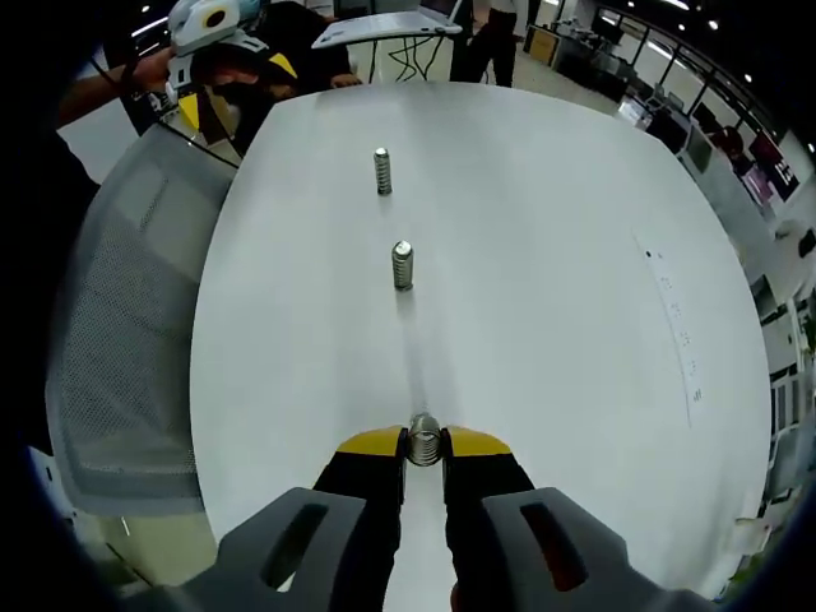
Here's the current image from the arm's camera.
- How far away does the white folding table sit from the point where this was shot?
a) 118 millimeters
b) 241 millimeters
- b
